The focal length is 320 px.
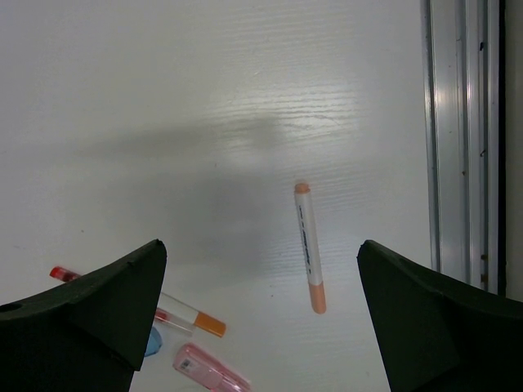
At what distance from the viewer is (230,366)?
1.042ft

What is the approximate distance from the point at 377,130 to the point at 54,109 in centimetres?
27.1

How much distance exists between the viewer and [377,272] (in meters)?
0.125

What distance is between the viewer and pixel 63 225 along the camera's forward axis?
28.6 cm

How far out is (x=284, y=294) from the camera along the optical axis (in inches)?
11.90

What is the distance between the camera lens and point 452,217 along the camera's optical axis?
0.299 meters

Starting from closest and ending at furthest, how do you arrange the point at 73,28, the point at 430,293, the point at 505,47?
the point at 430,293 → the point at 73,28 → the point at 505,47

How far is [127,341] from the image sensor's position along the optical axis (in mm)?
106

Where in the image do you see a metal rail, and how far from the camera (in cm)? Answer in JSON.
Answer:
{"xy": [457, 139], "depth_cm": 28.4}

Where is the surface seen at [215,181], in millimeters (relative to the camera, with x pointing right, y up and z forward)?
(-45, 17, 279)

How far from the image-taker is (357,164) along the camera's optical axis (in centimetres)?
27.8

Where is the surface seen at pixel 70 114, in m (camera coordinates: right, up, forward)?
(-0.165, 0.072, 0.266)

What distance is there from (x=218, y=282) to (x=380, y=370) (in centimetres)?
18.7

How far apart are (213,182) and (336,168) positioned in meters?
0.108

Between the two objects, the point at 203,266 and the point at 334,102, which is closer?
the point at 334,102

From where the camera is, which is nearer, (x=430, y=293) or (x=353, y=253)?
(x=430, y=293)

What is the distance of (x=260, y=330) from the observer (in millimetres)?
310

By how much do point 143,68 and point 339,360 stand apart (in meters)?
0.322
